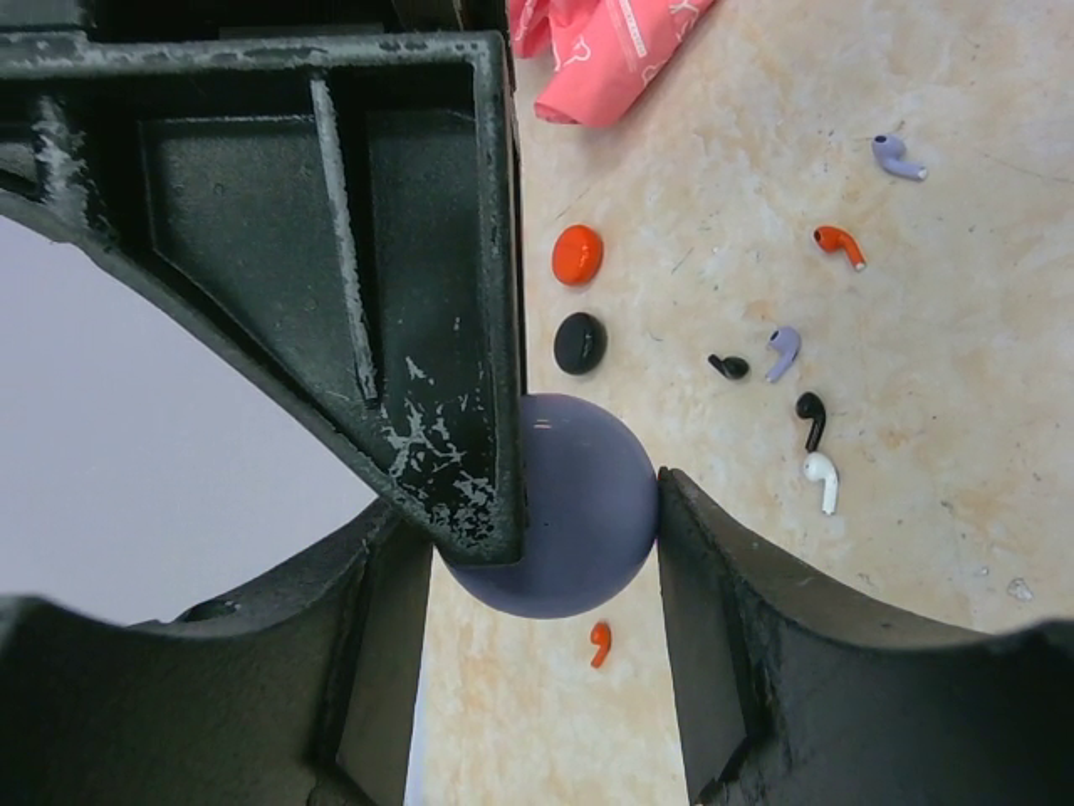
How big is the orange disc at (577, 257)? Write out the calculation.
True size ≈ 4.6 cm
Edges: (577, 225), (577, 284)
Size in pixels = 284 − 225 = 59 px
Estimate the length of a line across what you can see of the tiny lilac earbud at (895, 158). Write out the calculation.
True size ≈ 3.0 cm
Edges: (876, 136), (913, 178)
Size in pixels = √((913 − 876)² + (178 − 136)²) = 56 px
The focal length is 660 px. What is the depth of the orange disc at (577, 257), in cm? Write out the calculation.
Distance from the camera = focal length × true size / size in pixels = 660 × 4.6 / 59 = 51.5 cm
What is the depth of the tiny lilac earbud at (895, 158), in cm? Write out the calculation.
Distance from the camera = focal length × true size / size in pixels = 660 × 3.0 / 56 = 35.4 cm
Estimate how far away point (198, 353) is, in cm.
60.7
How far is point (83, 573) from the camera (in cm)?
52.3
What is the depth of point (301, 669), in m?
0.068
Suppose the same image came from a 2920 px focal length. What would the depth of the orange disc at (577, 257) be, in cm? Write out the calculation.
Distance from the camera = focal length × true size / size in pixels = 2920 × 4.6 / 59 = 227.7 cm
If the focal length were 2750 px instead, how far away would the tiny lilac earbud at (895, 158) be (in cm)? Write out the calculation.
Distance from the camera = focal length × true size / size in pixels = 2750 × 3.0 / 56 = 147.3 cm
